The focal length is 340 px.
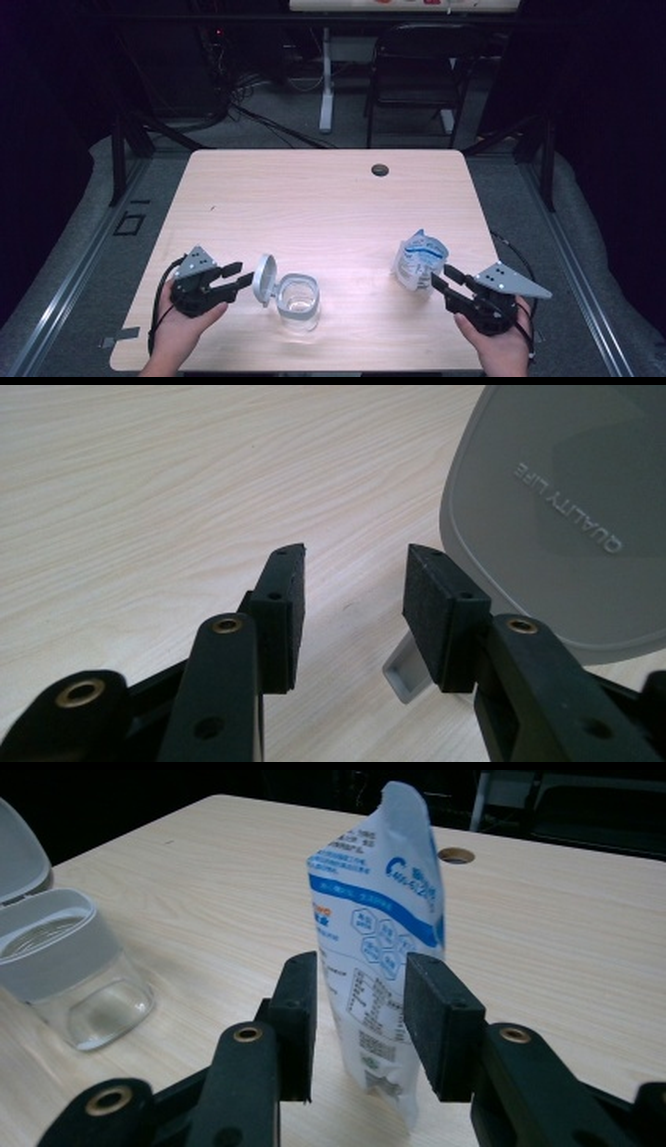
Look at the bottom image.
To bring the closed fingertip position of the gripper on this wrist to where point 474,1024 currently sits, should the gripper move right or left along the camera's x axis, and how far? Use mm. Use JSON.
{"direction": "right", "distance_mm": 22}

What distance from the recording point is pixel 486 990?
11.51 inches

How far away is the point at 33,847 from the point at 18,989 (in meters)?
0.11

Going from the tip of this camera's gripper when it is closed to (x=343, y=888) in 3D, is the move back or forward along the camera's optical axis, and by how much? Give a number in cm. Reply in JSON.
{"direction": "forward", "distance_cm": 3.2}

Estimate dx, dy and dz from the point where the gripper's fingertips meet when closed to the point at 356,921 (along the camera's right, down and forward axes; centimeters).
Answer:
(0.2, -2.3, 3.7)

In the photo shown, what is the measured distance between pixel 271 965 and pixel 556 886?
0.34 metres

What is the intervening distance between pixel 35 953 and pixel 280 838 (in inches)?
15.70

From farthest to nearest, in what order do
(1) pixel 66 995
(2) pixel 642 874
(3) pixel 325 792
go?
(3) pixel 325 792 > (2) pixel 642 874 > (1) pixel 66 995

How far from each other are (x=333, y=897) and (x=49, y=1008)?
0.736 ft

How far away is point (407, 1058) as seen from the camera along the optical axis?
167mm

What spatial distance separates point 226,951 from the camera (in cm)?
35.4

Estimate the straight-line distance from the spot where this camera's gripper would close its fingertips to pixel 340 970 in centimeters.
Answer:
5.6

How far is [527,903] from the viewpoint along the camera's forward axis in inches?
14.98

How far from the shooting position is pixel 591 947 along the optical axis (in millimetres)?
322

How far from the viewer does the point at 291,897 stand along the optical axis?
1.374ft

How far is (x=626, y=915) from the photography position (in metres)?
0.35

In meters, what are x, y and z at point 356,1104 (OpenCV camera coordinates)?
(0.017, 0.098, 0.230)

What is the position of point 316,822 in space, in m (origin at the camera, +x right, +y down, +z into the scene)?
(-0.027, -0.232, 0.583)

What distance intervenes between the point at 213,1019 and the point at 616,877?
48.0 cm

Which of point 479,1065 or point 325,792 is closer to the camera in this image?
point 479,1065

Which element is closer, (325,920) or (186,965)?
(325,920)

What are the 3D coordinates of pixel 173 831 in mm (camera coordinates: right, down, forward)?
(-279, -222, 597)

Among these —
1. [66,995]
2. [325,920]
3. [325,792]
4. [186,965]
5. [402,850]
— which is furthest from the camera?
[325,792]

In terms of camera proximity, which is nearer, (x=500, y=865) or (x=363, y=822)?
(x=363, y=822)

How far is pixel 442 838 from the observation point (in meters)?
0.51

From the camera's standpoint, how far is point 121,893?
0.46m

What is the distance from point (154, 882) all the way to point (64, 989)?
10.88 inches
